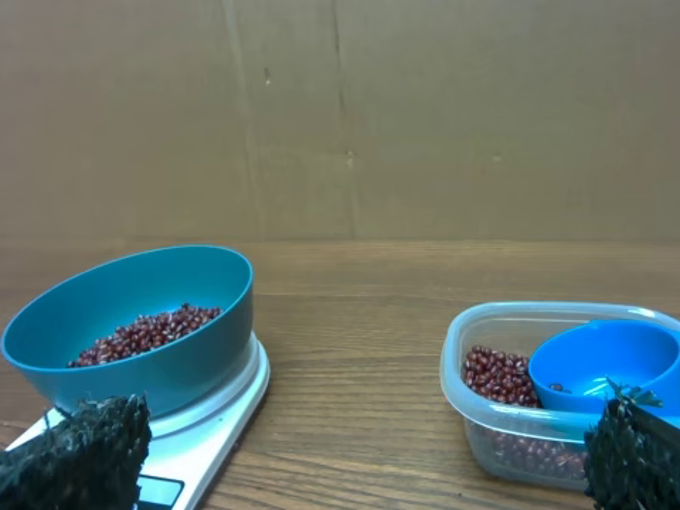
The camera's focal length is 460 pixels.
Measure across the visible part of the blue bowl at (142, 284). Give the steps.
Real size: about 16.1 cm
Edge pixels: (4, 330), (250, 330)
Size in the image = 250 - 4 = 246 px
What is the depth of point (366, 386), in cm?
37.8
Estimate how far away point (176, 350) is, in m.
0.277
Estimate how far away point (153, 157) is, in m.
0.673
